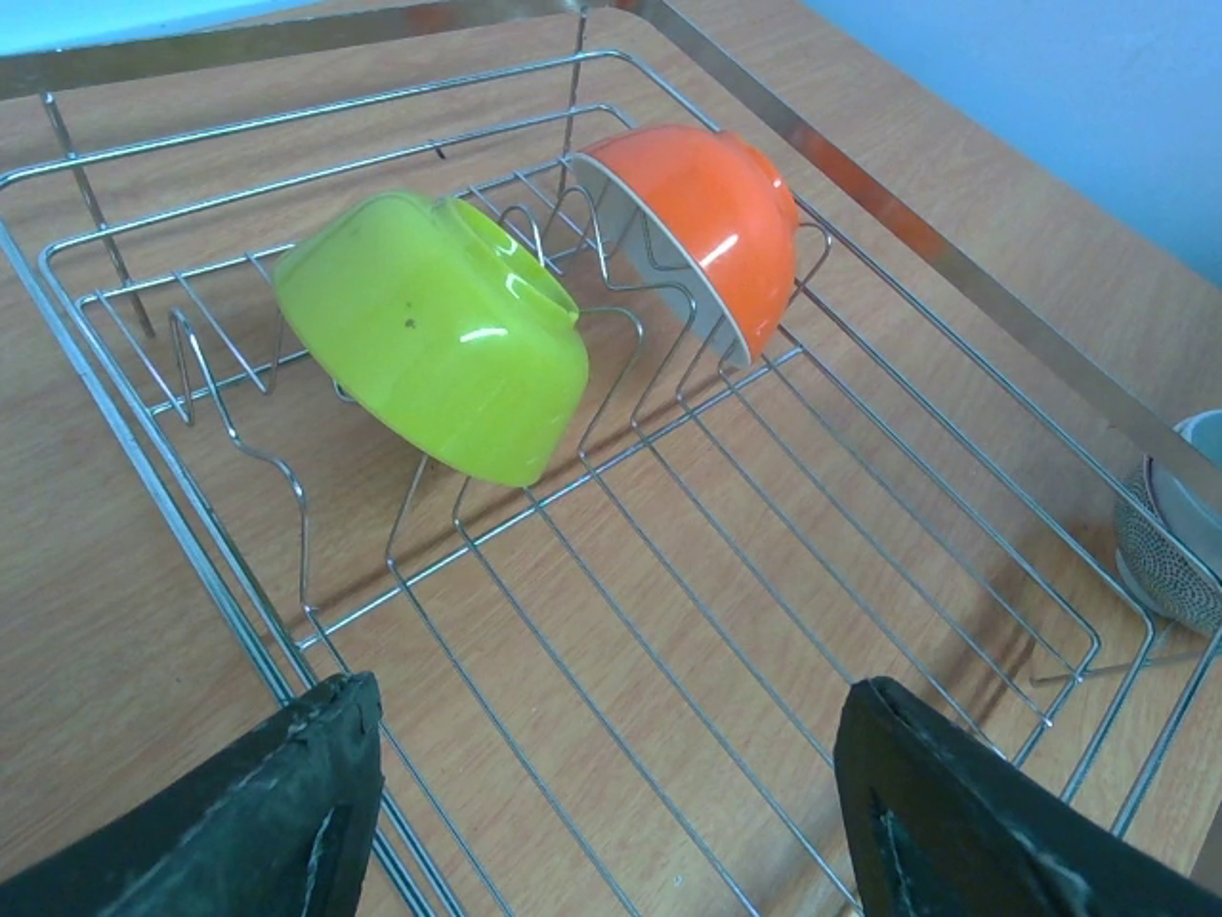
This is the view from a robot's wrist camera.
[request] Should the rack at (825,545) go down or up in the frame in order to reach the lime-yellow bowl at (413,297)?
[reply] up
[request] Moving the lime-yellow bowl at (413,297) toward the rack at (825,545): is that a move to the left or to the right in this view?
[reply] right
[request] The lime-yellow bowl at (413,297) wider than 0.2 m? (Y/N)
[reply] N
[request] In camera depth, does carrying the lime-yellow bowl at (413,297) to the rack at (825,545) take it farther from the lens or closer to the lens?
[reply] farther
